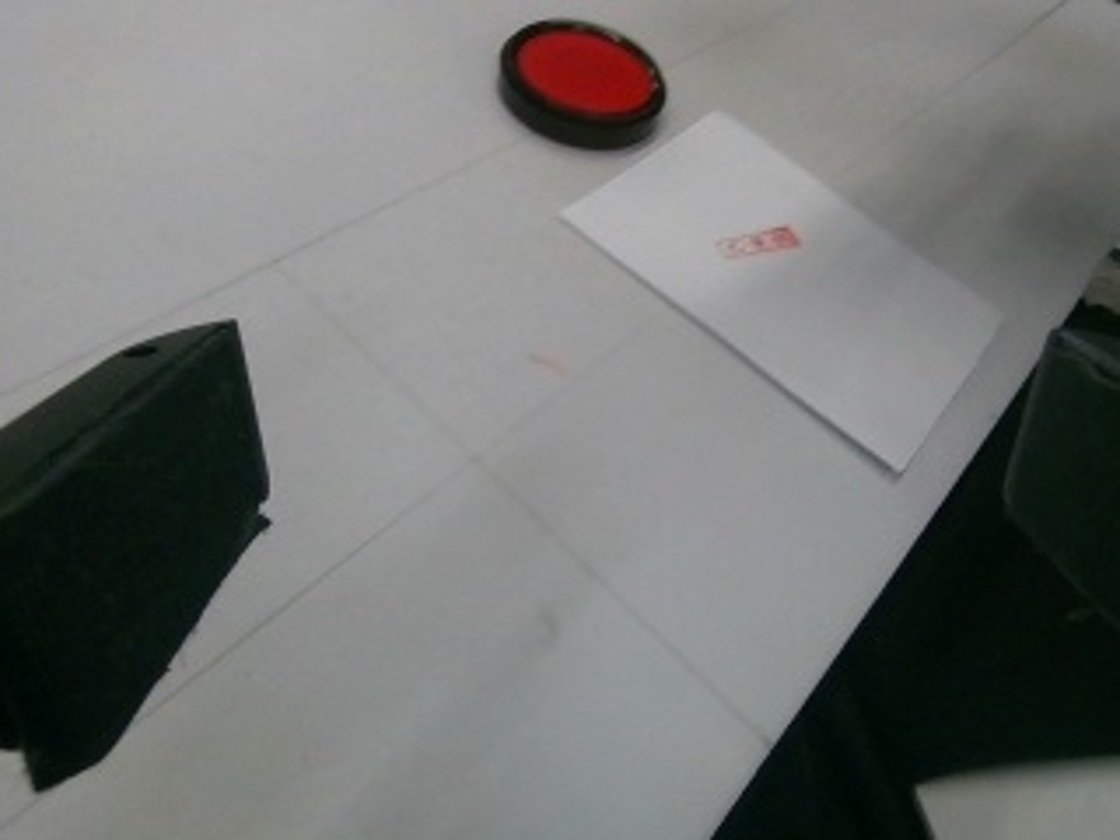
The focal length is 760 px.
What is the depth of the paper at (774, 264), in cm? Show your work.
Real size ~ 14.4 cm
Edge pixels: (642, 166), (951, 395)
Apparent size = sqrt((951 - 642)**2 + (395 - 166)**2) = 385 px
Depth = focal length * real size / apparent size = 760 * 14.4 / 385 = 28.4 cm
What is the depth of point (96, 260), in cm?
22.1
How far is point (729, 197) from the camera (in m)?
0.300
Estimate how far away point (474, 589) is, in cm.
19.3
